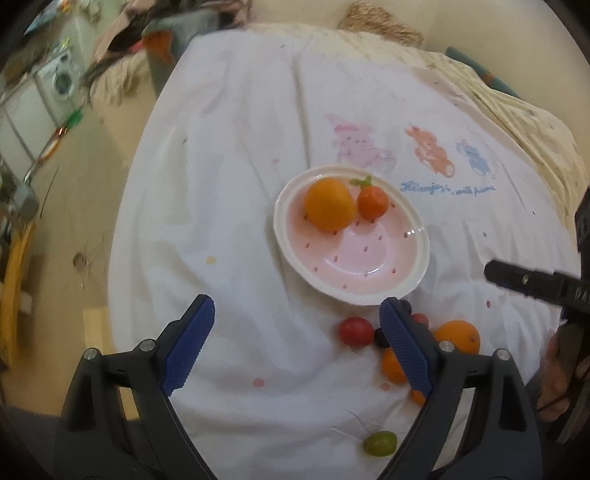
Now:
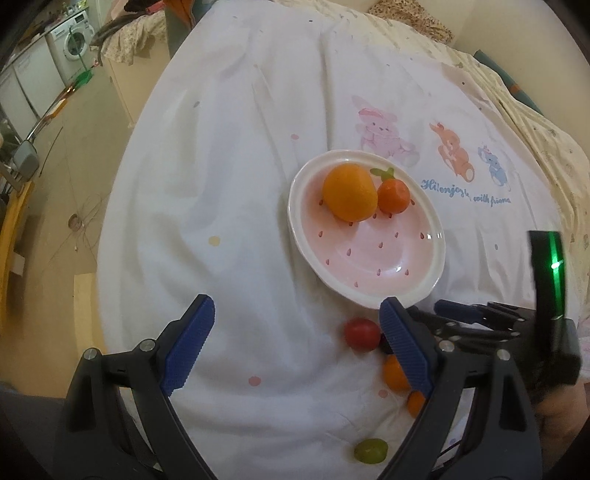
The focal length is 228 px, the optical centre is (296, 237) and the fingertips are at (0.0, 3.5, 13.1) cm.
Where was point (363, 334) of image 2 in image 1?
[357, 331]
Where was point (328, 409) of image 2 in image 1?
[332, 405]
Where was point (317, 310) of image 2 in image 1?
[310, 314]
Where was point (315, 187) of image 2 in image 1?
[297, 204]
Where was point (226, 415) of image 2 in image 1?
[233, 416]
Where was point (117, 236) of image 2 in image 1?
[123, 266]
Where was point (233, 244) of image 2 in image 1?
[228, 262]
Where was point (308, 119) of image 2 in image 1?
[287, 142]
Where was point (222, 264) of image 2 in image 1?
[220, 280]
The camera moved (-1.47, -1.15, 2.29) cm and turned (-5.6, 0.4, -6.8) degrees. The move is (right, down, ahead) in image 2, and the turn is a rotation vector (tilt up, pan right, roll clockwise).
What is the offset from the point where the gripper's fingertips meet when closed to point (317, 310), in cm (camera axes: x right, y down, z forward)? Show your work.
Match in image 1: (310, 314)
Lens distortion: small
Corrected for the turn = (310, 314) rotated by (5.6, -0.4, 6.8) degrees = (300, 291)
Disparity in y = 291 - 310 = -19 px
Pixels from centre = 291 - 237 = 54 px
Depth = (focal length * move down - pixels from centre * move ahead) / disparity = (228 * (-1.15) - 54 * 2.29) / (-19) = (-262.2 - 123.66) / (-19) = -385.86 / (-19) = 20.3 cm
Right of the camera ~ 2.0 cm
Down from the camera ~ 6.8 cm
Offset = (right, down, depth) - fingertips = (2.0, 6.8, 20.3) - (0.0, 3.5, 13.1) = (2.0, 3.3, 7.2) cm
Between the fingers? no
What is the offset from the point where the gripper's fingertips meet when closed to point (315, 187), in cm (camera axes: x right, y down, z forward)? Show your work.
Match in image 1: (297, 204)
Lens distortion: small
Corrected for the turn = (297, 204) rotated by (5.6, -0.4, 6.8) degrees = (301, 181)
Disparity in x = 301 - 315 = -14 px
Pixels from centre = 301 - 296 = 5 px
Depth = (focal length * move right - pixels from centre * move ahead) / disparity = (228 * (-1.47) - 5 * 2.29) / (-14) = (-335.16 - 11.45) / (-14) = -346.61 / (-14) = 24.8 cm
Right of the camera = (x - centre x) * depth / focal length = (315 - 296) * 24.8 / 228 = 2.1 cm
Down from the camera = (y - centre y) * depth / focal length = (187 - 237) * 24.8 / 228 = -5.4 cm
Offset = (right, down, depth) - fingertips = (2.1, -5.4, 24.8) - (0.0, 3.5, 13.1) = (2.1, -8.9, 11.7) cm
Between the fingers? no
